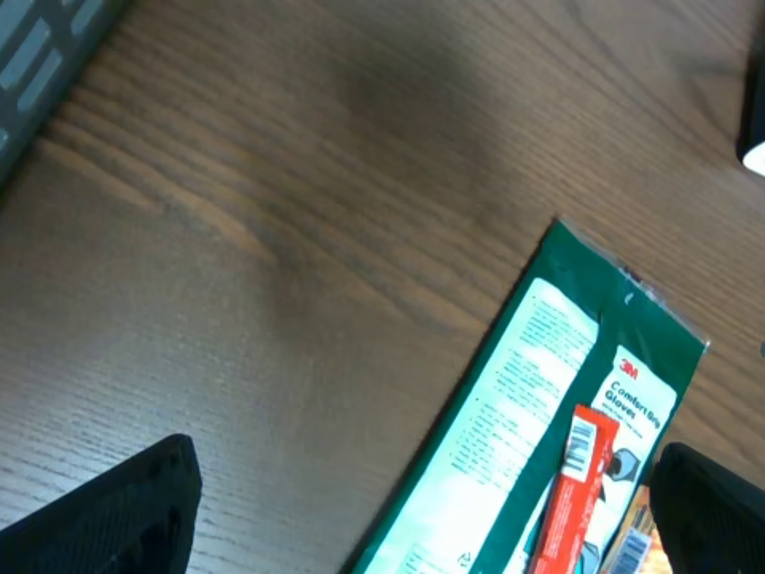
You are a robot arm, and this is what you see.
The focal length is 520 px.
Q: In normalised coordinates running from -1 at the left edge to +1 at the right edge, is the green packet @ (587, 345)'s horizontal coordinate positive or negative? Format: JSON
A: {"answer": "positive"}
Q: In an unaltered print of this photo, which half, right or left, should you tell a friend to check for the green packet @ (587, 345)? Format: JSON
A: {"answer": "right"}
